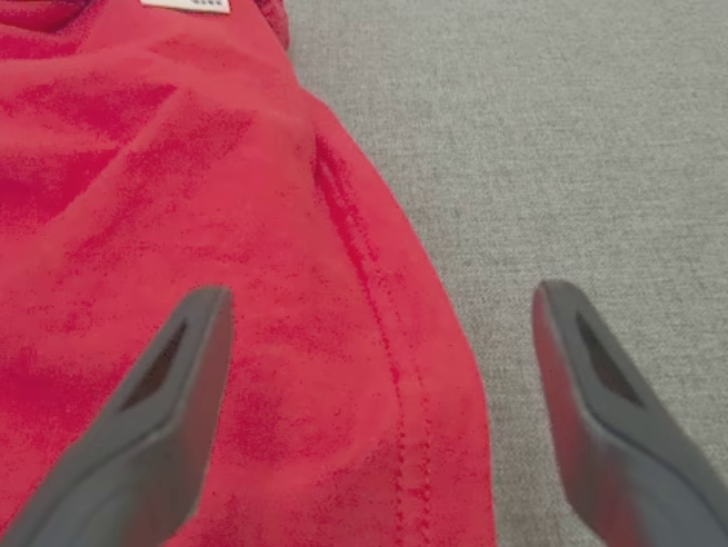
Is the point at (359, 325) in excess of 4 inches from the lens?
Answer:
yes
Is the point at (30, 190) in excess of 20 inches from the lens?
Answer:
no
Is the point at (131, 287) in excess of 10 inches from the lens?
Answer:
no
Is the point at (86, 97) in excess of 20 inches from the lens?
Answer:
no
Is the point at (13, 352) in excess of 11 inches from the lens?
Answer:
no
